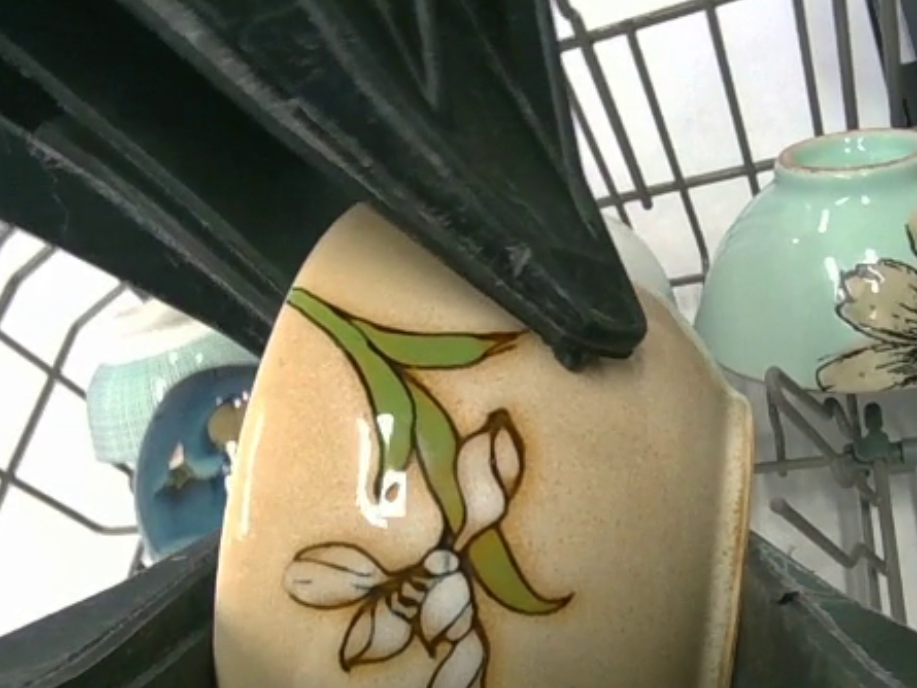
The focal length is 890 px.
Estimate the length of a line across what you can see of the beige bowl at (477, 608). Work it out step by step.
Actual span ≈ 6.9 cm
Opposite edges: (226, 525), (736, 583)
Apparent span = √((736 - 226)² + (583 - 525)²) = 513 px
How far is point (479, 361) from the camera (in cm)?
10.9
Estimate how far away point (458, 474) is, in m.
0.11
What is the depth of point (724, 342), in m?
0.32
